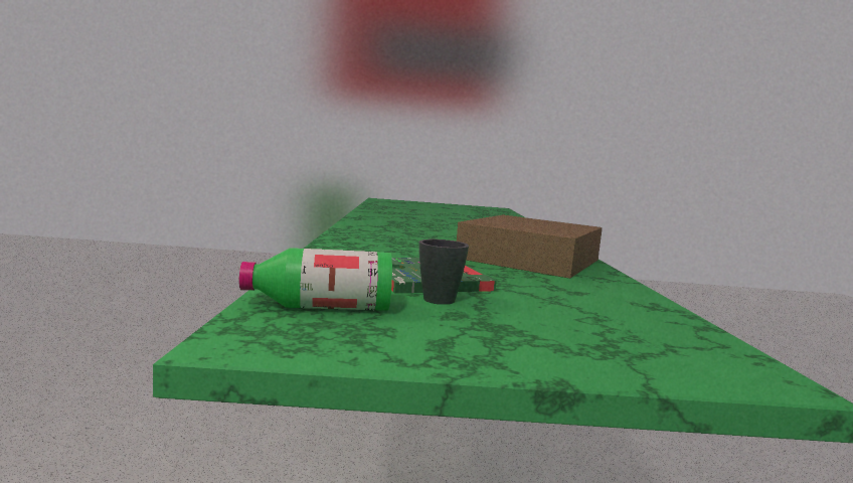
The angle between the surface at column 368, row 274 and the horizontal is 64°.
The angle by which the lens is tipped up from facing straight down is 81°.
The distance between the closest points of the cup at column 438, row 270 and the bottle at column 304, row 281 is 4cm.
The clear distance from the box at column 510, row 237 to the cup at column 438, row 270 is 23cm.
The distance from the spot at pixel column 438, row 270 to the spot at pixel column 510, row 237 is 29cm.
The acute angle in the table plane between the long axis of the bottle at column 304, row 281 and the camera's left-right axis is 9°.
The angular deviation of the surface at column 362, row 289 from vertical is 3°.
